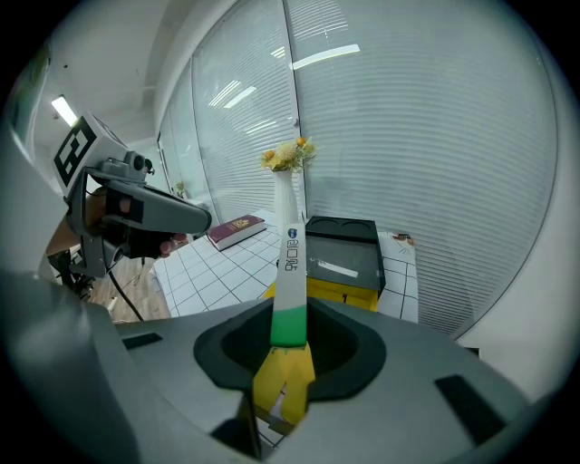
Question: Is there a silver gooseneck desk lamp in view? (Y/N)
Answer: N.

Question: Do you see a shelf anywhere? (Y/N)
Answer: N.

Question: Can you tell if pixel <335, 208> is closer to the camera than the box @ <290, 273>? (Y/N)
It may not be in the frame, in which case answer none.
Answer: N.

